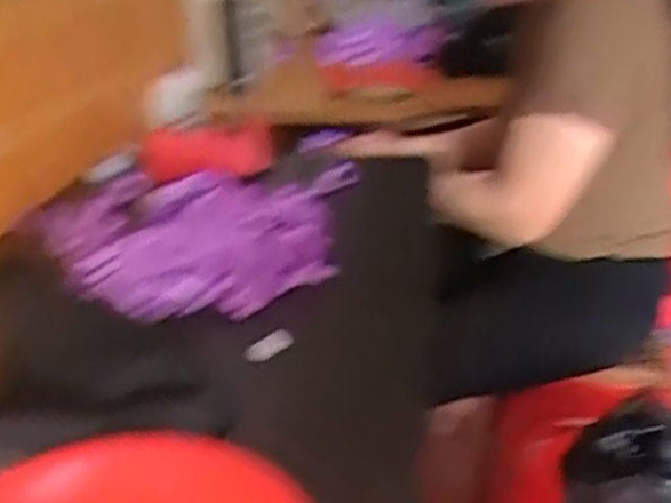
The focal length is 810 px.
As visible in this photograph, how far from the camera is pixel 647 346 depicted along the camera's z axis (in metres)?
1.233

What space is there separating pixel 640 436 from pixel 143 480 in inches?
23.53

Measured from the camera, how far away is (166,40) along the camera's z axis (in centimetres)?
156.3

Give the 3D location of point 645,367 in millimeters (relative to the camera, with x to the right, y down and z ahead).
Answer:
(427, 160, 1100)

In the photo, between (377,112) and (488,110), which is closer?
(488,110)

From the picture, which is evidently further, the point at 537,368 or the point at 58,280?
the point at 537,368

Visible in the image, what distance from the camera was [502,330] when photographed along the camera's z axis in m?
1.256

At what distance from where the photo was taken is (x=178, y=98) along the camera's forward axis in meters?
1.640

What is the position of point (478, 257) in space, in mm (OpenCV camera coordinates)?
(207, 9, 1168)

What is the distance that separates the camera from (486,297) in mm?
1218

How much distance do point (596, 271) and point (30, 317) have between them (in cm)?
76.4

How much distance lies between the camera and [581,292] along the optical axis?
3.847 feet

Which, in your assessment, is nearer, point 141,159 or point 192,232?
point 192,232

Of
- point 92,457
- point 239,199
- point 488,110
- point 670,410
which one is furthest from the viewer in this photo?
point 488,110

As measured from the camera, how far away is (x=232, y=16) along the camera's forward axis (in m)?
1.498

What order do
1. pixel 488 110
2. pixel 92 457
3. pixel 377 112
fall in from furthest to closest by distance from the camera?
pixel 377 112, pixel 488 110, pixel 92 457

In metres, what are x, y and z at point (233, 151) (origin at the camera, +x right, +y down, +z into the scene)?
(-0.128, -0.126, 1.030)

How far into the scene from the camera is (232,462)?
1.533ft

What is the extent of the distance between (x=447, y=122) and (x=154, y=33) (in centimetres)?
58.9

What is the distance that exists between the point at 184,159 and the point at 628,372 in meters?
0.666

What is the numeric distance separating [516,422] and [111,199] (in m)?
0.693

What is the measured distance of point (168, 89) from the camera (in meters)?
1.645

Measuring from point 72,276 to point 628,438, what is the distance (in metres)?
0.595
